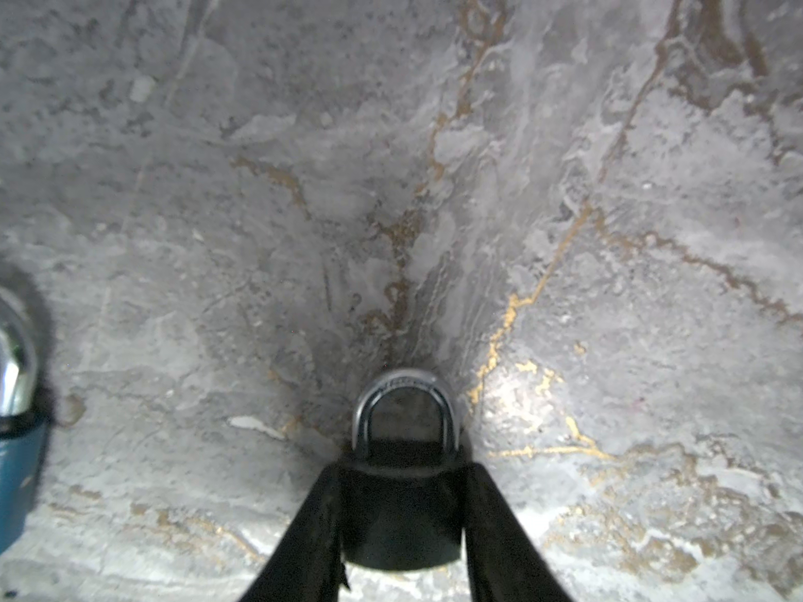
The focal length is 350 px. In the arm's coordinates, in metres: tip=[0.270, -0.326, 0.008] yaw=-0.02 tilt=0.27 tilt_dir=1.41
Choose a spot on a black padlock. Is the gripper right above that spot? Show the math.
Black padlock: at (401, 509)
Where the gripper would land: (402, 489)
Gap right in the picture ≈ 0.000 m
Gap up in the picture ≈ 0.005 m, after correcting for the viewing angle (in raw pixels, the point is below the landing spot)
Picture right, in the arm's axes = (cos(yaw), sin(yaw)) = (cos(-0.02), sin(-0.02)) = (1.000, -0.020)
Picture up, in the arm's axes = (-sin(yaw), cos(yaw)) = (0.020, 1.000)
Move = gap right · picture right + gap up · picture up = 0.000 · (1.000, -0.020) + 0.005 · (0.020, 1.000) = (0.000, 0.005) m
New position = tip + move = (0.270, -0.326) + (0.000, 0.005) = (0.270, -0.321) m
Length of the move = √(0.000² + 0.005²) = 0.005 m
Lined up (within 0.02 m)? 0.005 < 0.02, so yes
